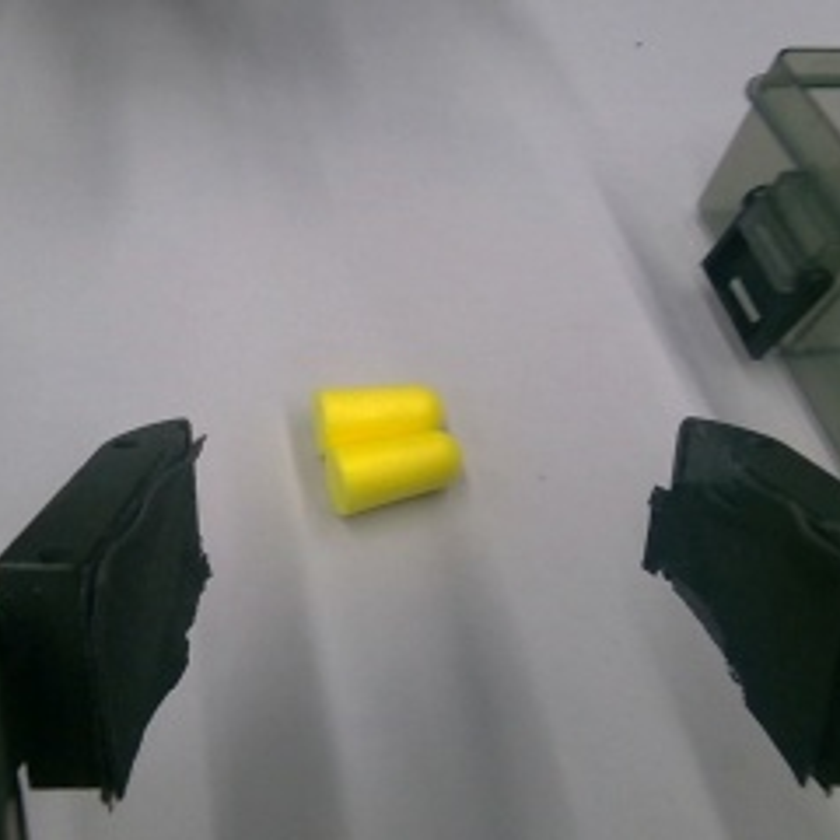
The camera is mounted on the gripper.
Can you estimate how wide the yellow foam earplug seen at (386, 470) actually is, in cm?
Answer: approximately 1.1 cm
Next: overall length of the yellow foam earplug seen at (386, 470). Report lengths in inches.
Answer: approximately 0.9 in
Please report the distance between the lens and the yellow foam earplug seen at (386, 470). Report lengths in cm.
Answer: approximately 13.4 cm
